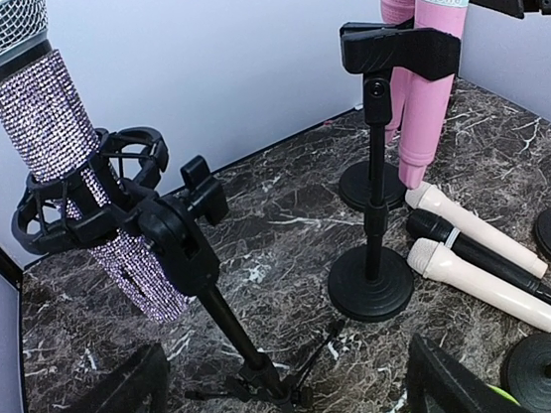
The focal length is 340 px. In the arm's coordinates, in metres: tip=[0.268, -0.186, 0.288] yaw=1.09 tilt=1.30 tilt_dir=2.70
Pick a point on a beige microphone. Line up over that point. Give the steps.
Beige microphone: pixel (428, 198)
Going straight down, the gripper lands: below the image
Offset right in the image ≈ 0.172 m
Offset up in the image ≈ 0.291 m
Image right, in the arm's axes = (cos(yaw), sin(yaw)) = (cos(1.09), sin(1.09)) = (0.462, 0.887)
Image up, in the arm's axes = (-sin(yaw), cos(yaw)) = (-0.887, 0.462)
Move = offset right × image right + offset up × image up = 0.172 × (0.462, 0.887) + 0.291 × (-0.887, 0.462) = (-0.179, 0.287) m
Goal = tip + move = (0.268, -0.186) + (-0.179, 0.287) = (0.089, 0.101) m
Length of the move = √((-0.179)² + 0.287²) = 0.338 m
Lined up before the move (within 0.02 m)? 0.338 ≥ 0.02, so no
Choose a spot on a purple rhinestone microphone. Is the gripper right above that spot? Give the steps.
Purple rhinestone microphone: pixel (33, 95)
Going straight down, the gripper lands: below the image
Offset right in the image ≈ -0.097 m
Offset up in the image ≈ 0.074 m
Image right, in the arm's axes = (cos(yaw), sin(yaw)) = (cos(1.09), sin(1.09)) = (0.462, 0.887)
Image up, in the arm's axes = (-sin(yaw), cos(yaw)) = (-0.887, 0.462)
Move = offset right × image right + offset up × image up = -0.097 × (0.462, 0.887) + 0.074 × (-0.887, 0.462) = (-0.110, -0.052) m
Goal = tip + move = (0.268, -0.186) + (-0.110, -0.052) = (0.158, -0.238) m
Length of the move = √((-0.110)² + (-0.052)²) = 0.122 m
Lined up (within 0.02 m)? 0.122 ≥ 0.02, so no
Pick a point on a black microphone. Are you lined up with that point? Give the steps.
Black microphone: pixel (425, 224)
Going straight down, the gripper lands: below the image
Offset right in the image ≈ 0.155 m
Offset up in the image ≈ 0.249 m
Image right, in the arm's axes = (cos(yaw), sin(yaw)) = (cos(1.09), sin(1.09)) = (0.462, 0.887)
Image up, in the arm's axes = (-sin(yaw), cos(yaw)) = (-0.887, 0.462)
Move = offset right × image right + offset up × image up = 0.155 × (0.462, 0.887) + 0.249 × (-0.887, 0.462) = (-0.149, 0.253) m
Goal = tip + move = (0.268, -0.186) + (-0.149, 0.253) = (0.119, 0.067) m
Length of the move = √((-0.149)² + 0.253²) = 0.294 m
Lined up (within 0.02 m)? 0.294 ≥ 0.02, so no
